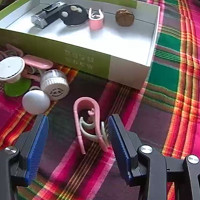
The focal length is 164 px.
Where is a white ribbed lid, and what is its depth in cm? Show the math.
Pixel: (54, 82)
Edge pixels: (44, 92), (67, 83)
Apparent size = sqrt((67 - 44)^2 + (92 - 83)^2) = 25 px
Actual size: about 2.3 cm
Depth = focal length * actual size / apparent size = 164 * 2.3 / 25 = 15.1 cm
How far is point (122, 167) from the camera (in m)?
0.07
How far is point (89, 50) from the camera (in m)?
0.15
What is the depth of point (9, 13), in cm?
25.9
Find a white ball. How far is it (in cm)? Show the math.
Pixel: (36, 101)
Edge pixels: (26, 93), (45, 111)
Apparent size = sqrt((45 - 26)^2 + (111 - 93)^2) = 26 px
Actual size: about 2.4 cm
Depth = focal length * actual size / apparent size = 164 * 2.4 / 26 = 15.1 cm
